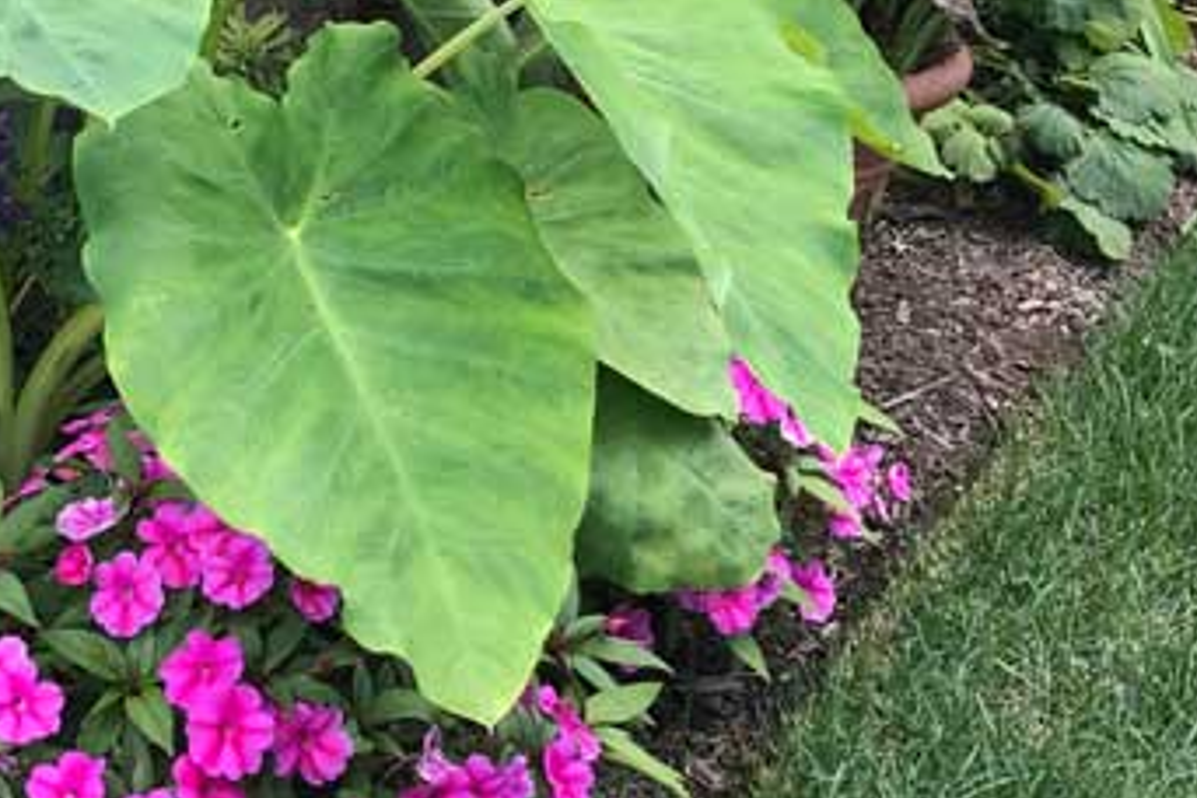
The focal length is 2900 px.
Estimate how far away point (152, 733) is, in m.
1.718
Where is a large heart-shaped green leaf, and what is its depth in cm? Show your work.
Pixel: (351, 348)
Opposite edges: (197, 75), (533, 663)
Apparent size = √((533 - 197)² + (663 - 75)²) = 677 px
True size ≈ 38.6 cm
Depth = focal length · true size / apparent size = 2900 · 38.6 / 677 = 165.3 cm
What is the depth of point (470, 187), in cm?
172.8
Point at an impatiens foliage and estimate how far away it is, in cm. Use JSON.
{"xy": [313, 778], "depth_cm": 174.4}
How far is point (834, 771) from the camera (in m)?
2.078
